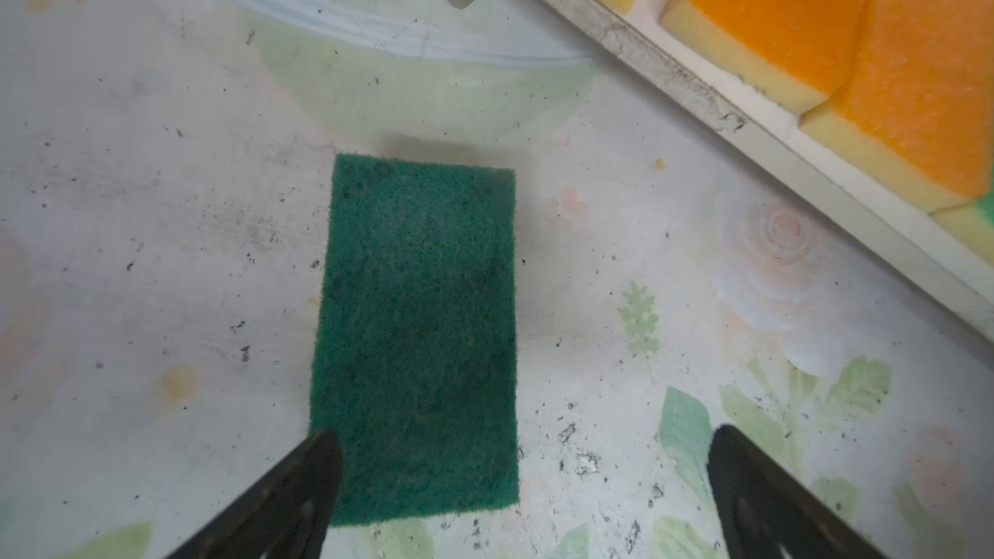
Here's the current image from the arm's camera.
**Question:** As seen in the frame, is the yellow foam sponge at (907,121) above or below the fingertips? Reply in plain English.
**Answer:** The yellow foam sponge at (907,121) appears above the fingertips in the frame.

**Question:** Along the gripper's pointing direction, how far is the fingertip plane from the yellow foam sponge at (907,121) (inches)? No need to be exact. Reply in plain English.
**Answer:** I'd say 3 in.

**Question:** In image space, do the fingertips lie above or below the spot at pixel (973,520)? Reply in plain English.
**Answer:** The fingertips appear above the spot at pixel (973,520) in the frame.

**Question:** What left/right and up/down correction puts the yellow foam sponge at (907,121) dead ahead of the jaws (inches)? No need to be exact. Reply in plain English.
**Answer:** Just 6 in to the right and 2 in up.

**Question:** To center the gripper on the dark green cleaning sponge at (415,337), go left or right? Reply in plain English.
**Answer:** left

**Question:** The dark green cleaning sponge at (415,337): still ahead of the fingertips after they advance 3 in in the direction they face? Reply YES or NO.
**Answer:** NO

